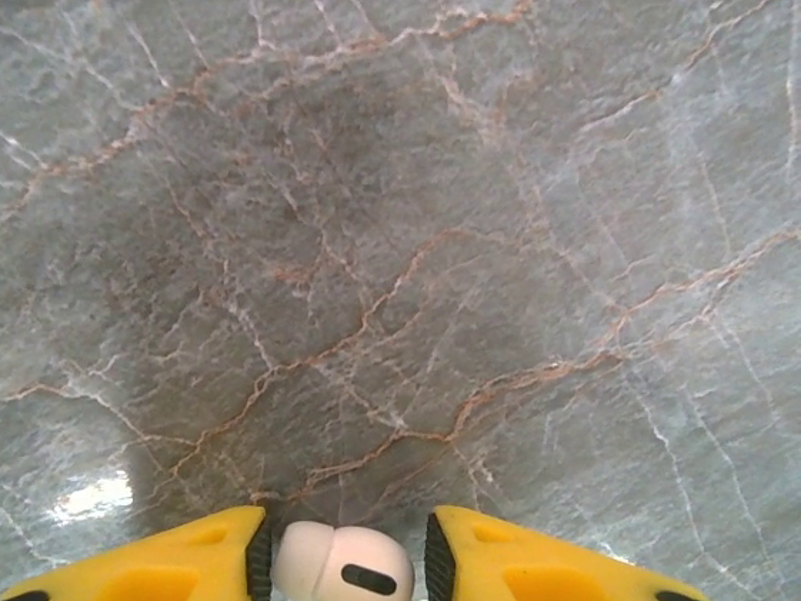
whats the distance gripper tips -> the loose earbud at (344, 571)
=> 0.9 centimeters.
